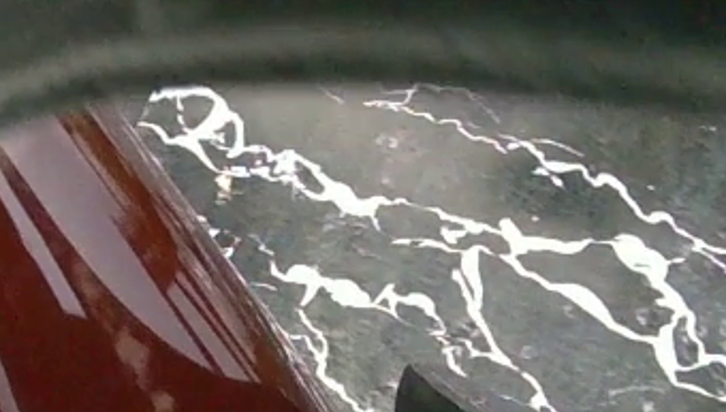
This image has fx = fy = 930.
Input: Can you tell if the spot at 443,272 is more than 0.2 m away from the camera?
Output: yes
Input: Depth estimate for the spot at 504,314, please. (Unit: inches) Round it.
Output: I'd estimate 13 in.
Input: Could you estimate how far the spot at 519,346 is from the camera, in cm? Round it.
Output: 34 cm from the camera.
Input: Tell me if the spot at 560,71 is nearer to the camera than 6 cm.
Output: yes
